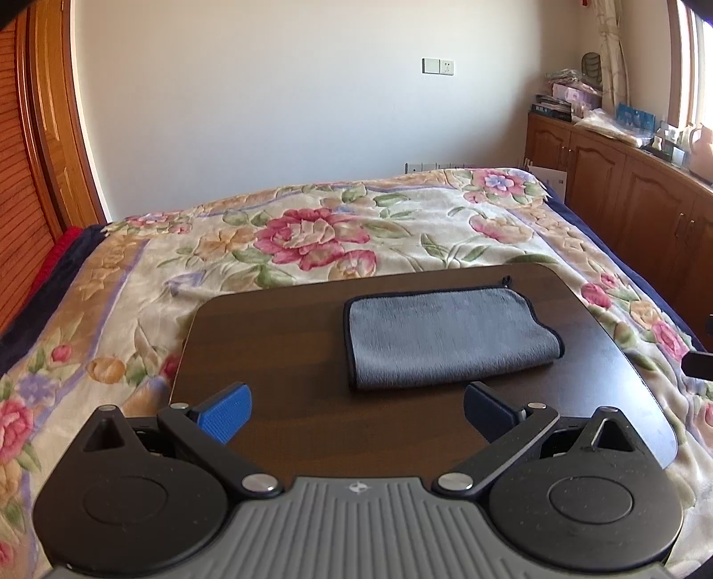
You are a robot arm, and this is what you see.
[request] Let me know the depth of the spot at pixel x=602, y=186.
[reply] Roughly 107.5 cm.
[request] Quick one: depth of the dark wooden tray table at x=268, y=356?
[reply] Roughly 41.4 cm.
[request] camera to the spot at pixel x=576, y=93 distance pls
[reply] Roughly 111.0 cm.
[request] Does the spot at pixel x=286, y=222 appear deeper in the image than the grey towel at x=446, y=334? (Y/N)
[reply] Y.
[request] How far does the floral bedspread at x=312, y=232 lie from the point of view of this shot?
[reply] Roughly 71.3 cm.
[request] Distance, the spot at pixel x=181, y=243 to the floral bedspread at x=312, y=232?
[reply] Roughly 32.2 cm.
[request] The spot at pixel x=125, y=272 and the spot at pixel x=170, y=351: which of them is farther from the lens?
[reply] The spot at pixel x=125, y=272.
